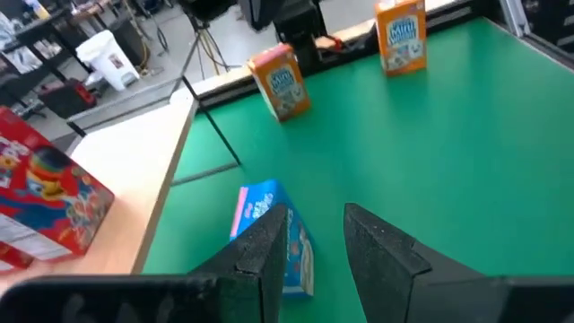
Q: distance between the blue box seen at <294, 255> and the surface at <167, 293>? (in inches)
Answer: 10.0
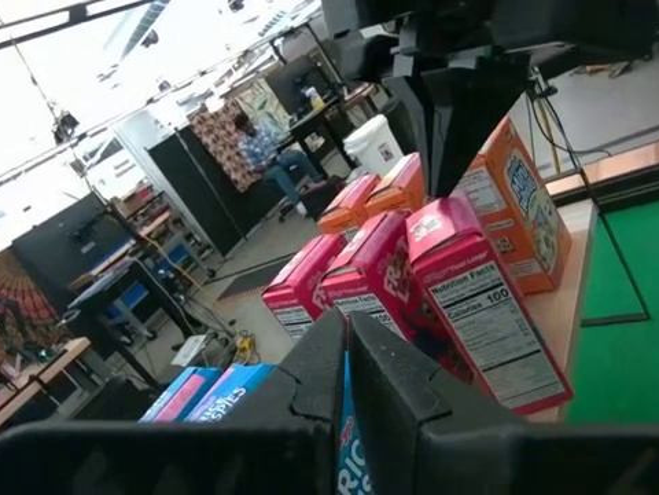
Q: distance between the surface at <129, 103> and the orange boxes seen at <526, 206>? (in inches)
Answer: 203.1
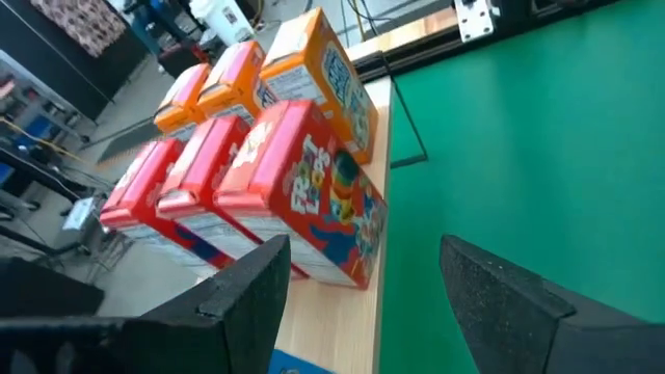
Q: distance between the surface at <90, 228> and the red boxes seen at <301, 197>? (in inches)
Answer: 128.3
